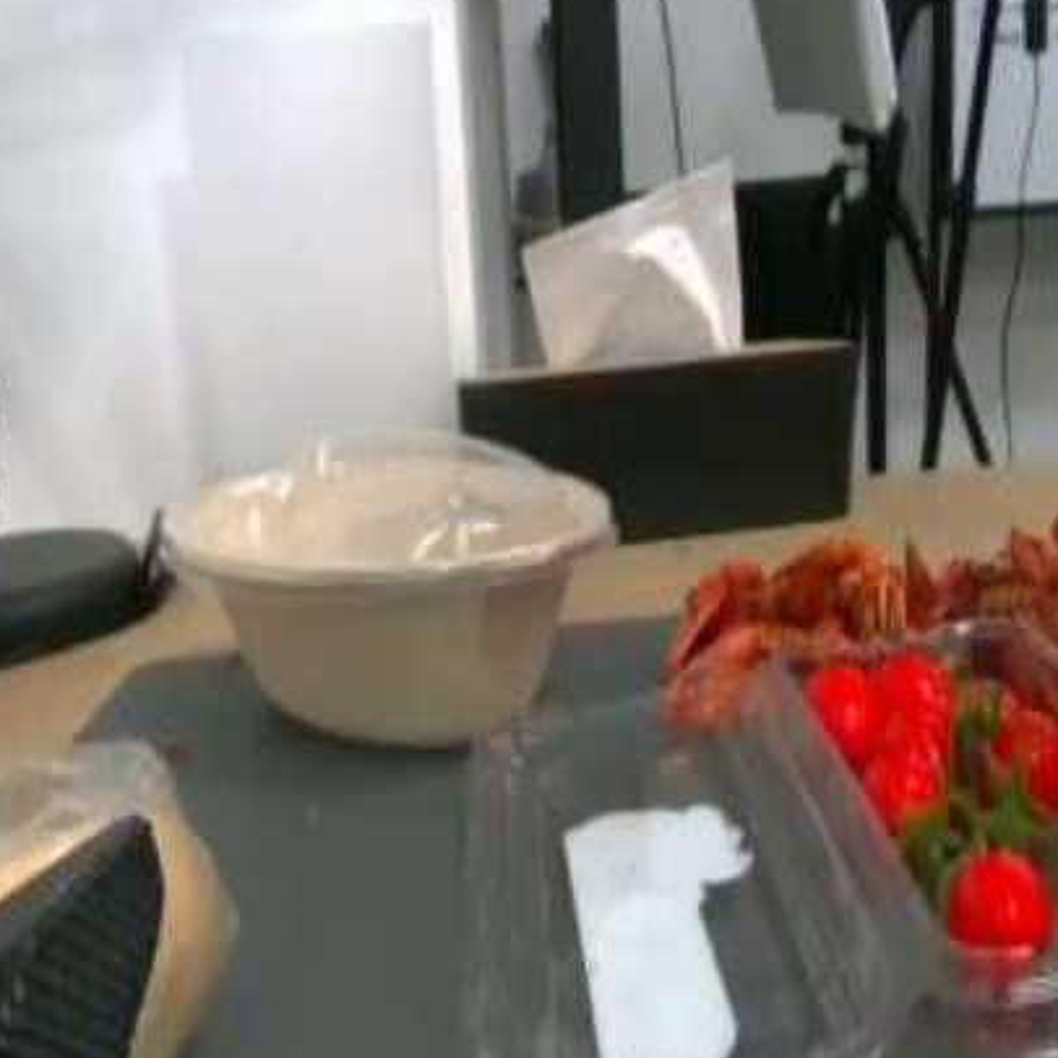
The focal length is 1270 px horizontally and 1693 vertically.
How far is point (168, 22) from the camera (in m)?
0.779
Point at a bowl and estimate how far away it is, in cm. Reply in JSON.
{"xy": [386, 577], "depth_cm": 44.6}
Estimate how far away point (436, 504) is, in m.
0.562
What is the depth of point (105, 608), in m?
0.687
